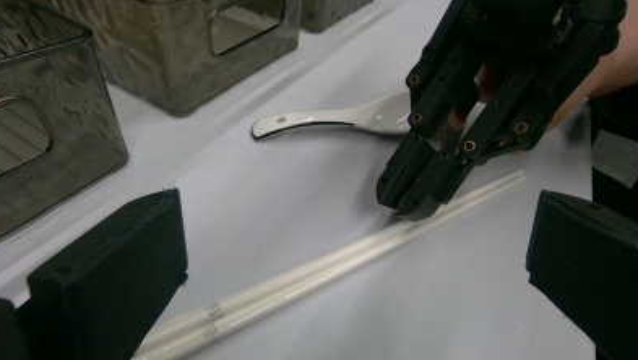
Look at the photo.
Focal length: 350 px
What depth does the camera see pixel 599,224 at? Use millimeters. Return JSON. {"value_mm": 67}
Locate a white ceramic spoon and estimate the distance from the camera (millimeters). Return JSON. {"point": [330, 122], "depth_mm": 242}
